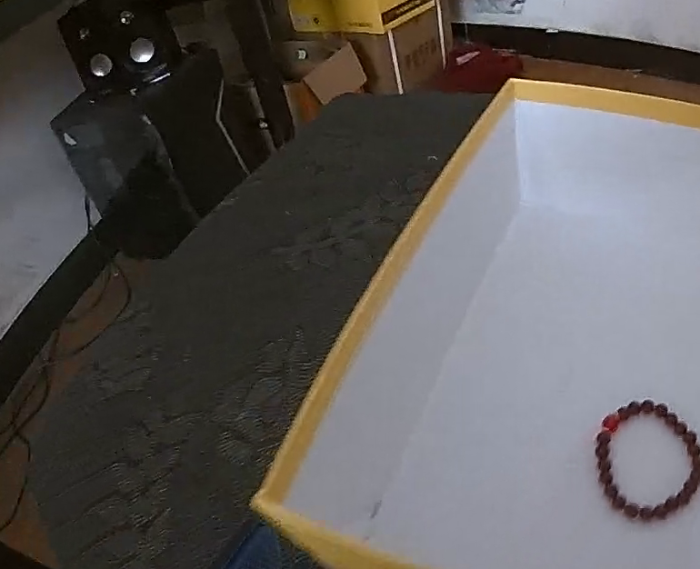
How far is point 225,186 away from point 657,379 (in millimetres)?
997

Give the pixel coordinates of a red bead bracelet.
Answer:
(650, 461)

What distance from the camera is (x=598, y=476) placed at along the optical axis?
9.93 inches

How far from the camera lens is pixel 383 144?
0.529 m

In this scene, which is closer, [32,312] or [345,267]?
[345,267]

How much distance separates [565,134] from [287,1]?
1178 mm

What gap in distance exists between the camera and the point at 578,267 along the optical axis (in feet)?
1.157

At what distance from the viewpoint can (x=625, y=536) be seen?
226 mm

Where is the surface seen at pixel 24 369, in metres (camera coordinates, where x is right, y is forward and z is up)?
(-0.799, 1.170, -0.163)

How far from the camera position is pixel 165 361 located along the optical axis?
399 millimetres

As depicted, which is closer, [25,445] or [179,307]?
[179,307]

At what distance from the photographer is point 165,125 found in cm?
96.6

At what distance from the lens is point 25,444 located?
1038mm

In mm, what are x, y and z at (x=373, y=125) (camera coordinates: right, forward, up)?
(18, 561, 163)

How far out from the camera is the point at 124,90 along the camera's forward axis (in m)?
0.957

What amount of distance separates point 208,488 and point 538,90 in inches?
12.75

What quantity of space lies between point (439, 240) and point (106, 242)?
4.002 ft

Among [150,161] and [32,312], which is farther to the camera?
[32,312]
